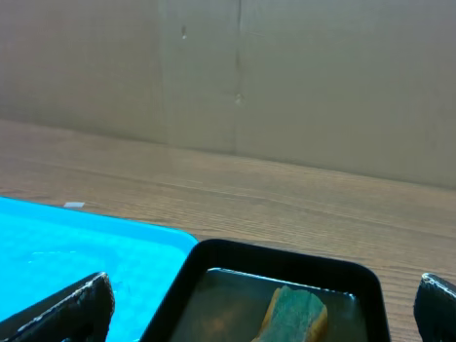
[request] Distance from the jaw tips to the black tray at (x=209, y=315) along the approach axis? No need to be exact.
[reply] 6 in
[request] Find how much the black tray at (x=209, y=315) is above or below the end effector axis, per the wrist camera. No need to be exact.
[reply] down: 7 in
